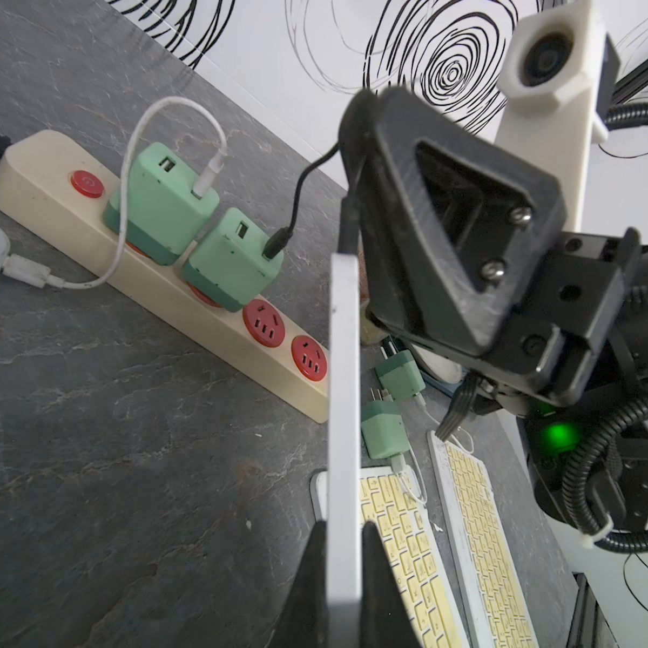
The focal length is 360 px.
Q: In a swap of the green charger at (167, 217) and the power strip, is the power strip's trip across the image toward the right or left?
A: right
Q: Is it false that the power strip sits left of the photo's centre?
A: no
